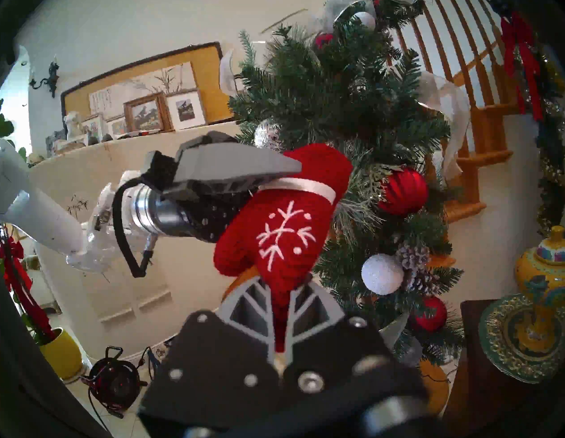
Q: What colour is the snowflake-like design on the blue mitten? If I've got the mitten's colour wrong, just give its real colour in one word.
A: Red
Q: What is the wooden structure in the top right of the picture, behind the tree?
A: A staircase with a railing
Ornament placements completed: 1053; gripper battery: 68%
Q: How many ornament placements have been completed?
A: 1053 placements
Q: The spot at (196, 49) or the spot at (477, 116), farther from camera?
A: spot at (196, 49)
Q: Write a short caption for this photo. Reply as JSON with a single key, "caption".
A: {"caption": "Robot grippers handling a mitten ornament in front of a decorated Christmas tree"}
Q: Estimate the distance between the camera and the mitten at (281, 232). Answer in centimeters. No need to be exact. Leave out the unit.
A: 10
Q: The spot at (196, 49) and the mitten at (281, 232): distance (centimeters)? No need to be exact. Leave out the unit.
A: 211
